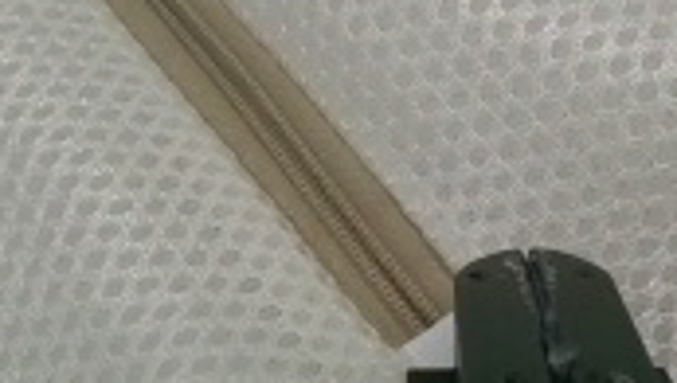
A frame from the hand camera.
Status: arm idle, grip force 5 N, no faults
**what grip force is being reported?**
5 N

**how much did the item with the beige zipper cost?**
can't tell from the photo

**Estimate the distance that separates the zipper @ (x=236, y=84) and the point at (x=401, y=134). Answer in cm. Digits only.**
2.9

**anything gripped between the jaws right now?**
No, the dark jaws look closed together with nothing visible between them.

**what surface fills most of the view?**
white mesh fabric

